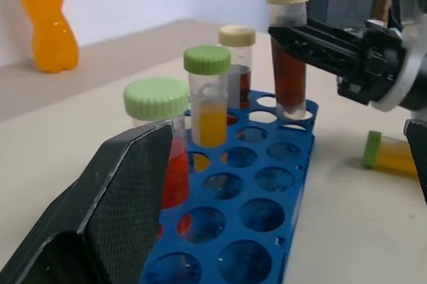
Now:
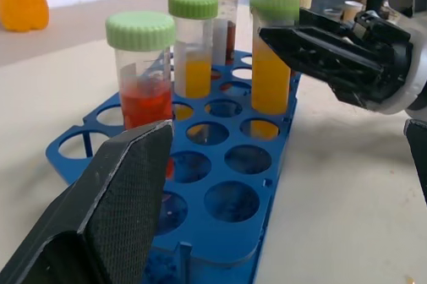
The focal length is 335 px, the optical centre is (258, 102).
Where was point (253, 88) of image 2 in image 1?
[269, 135]
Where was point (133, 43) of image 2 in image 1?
[149, 112]
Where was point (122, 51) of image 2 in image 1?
[139, 120]
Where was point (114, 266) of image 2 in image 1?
on the gripper
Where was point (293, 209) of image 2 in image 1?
[309, 259]
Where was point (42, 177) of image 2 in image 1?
hidden
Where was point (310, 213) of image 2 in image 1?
[326, 264]
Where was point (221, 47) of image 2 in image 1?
[236, 92]
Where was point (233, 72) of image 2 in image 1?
[250, 115]
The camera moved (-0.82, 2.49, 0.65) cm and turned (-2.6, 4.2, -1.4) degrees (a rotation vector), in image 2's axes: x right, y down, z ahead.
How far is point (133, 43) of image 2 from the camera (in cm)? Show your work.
Match in image 1: (149, 112)
Lens distortion: small
Corrected for the turn = (149, 112) rotated by (2.6, -4.2, 1.4) degrees = (121, 94)
Parallax in y = 94 - 43 = 51 px
Pixels from centre = 94 - 102 = -8 px
Depth = (focal length × move down - pixels from centre × move ahead) / parallax = (335 × 2.49 - (-8) × 0.65) / 51 = (834.15 - (-5.2)) / 51 = 839.35 / 51 = 16.5 cm
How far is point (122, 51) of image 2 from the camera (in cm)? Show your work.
Match in image 1: (139, 120)
Lens distortion: small
Corrected for the turn = (139, 120) rotated by (2.6, -4.2, 1.4) degrees = (110, 102)
Parallax in y = 102 - 51 = 51 px
Pixels from centre = 102 - 102 = 0 px
Depth = (focal length × move down - pixels from centre × move ahead) / parallax = (335 × 2.49 - 0 × 0.65) / 51 = (834.15 - 0) / 51 = 834.15 / 51 = 16.4 cm
